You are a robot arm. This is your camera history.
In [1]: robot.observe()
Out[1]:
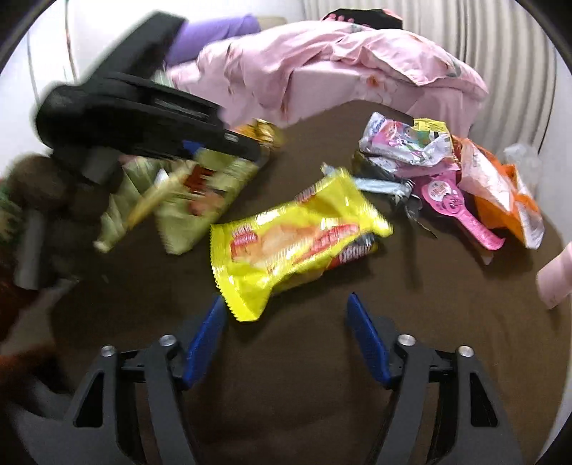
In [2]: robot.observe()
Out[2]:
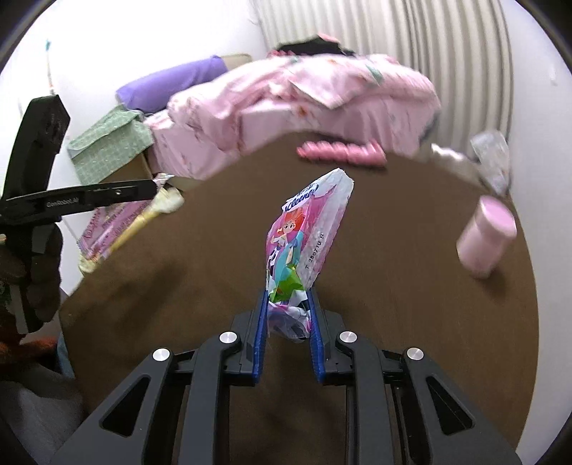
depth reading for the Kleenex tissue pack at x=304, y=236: 121 millimetres
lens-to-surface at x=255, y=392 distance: 126 millimetres
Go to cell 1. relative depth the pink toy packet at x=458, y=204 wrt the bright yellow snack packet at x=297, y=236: 24 millimetres
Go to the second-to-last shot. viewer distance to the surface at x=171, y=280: 143 millimetres
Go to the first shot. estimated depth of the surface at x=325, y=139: 253 millimetres
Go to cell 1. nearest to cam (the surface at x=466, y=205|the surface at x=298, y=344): the surface at x=298, y=344
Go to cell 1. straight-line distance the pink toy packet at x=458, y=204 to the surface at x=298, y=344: 187 millimetres
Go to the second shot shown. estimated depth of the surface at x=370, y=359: 64 millimetres
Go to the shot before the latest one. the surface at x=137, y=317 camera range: 124 millimetres
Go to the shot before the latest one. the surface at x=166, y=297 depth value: 135 millimetres
